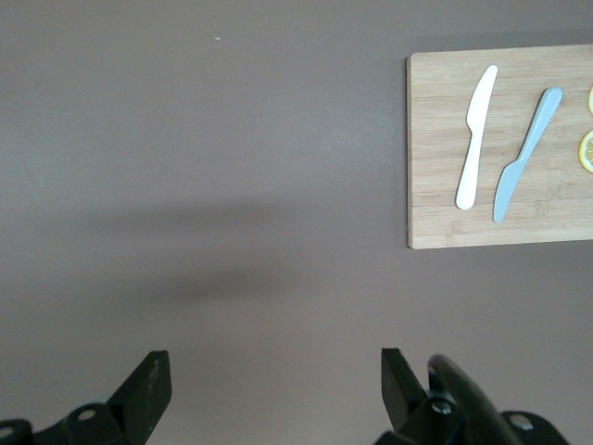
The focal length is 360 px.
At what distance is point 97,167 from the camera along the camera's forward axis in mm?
445

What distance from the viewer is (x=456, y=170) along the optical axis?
44.1cm

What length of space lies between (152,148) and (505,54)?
0.442 meters

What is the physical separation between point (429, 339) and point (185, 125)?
16.86 inches

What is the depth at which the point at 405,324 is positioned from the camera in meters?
0.488

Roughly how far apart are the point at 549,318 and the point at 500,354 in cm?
8.3

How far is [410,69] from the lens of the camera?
1.398 ft

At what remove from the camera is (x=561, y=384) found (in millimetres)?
508

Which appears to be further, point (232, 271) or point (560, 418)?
point (560, 418)

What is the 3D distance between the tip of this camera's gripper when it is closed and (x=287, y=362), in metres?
0.353

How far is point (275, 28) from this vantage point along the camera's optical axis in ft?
1.395

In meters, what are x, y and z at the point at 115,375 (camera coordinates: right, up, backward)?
(-0.253, -0.209, -0.490)

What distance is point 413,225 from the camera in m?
0.452

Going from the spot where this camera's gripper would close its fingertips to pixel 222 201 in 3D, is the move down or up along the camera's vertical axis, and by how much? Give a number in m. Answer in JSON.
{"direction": "up", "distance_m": 0.088}

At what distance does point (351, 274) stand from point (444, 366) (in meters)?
0.324

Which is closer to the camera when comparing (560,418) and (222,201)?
(222,201)

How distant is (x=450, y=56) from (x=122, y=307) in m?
0.520

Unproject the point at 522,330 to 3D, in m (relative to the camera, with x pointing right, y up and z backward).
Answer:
(0.310, -0.148, -0.493)

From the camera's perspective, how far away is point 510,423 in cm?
9.6

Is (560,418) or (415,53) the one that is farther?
(560,418)

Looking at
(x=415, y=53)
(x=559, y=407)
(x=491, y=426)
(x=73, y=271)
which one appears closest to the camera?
(x=491, y=426)

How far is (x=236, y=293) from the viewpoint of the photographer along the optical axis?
0.475 meters

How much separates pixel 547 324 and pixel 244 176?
1.510 feet

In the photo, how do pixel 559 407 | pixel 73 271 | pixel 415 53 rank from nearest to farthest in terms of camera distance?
pixel 415 53 < pixel 73 271 < pixel 559 407

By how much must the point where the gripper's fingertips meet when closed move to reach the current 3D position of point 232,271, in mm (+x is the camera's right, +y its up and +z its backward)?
(-77, -2, -306)

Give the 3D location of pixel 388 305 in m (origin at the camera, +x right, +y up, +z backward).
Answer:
(0.121, -0.110, -0.483)

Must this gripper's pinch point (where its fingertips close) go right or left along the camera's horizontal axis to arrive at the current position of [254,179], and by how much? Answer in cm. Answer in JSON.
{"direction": "left", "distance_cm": 4.5}
